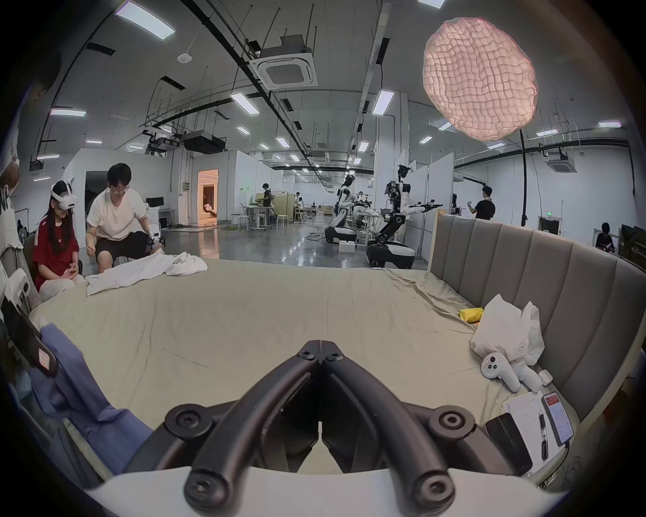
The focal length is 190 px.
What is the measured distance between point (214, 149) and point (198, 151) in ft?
2.193

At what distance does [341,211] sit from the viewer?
13.565ft

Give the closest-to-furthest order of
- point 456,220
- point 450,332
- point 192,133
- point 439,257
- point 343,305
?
point 450,332 < point 343,305 < point 456,220 < point 439,257 < point 192,133

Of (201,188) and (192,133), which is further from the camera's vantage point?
(201,188)

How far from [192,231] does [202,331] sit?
603.8cm

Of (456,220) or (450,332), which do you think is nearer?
(450,332)

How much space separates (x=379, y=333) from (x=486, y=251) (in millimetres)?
535

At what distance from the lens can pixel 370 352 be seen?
0.423 metres

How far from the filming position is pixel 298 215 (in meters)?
6.607

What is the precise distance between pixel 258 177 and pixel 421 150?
6176 millimetres

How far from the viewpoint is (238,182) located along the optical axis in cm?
616.5

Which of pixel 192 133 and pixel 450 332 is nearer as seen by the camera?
pixel 450 332

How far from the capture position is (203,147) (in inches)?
209.90

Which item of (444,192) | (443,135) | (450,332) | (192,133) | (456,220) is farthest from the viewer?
(443,135)

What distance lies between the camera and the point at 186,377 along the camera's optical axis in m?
0.278

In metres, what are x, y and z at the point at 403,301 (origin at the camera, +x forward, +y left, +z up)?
(0.685, -0.310, -0.166)

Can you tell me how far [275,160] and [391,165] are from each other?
14.435 ft

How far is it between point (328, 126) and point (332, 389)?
785.3 centimetres

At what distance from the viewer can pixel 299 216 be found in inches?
259.54

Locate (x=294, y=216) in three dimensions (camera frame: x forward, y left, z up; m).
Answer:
(6.586, 0.997, 1.499)

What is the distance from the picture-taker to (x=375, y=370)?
0.366m

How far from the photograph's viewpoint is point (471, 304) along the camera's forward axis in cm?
61.9

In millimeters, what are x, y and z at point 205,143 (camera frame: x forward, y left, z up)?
(5125, 4150, 4058)
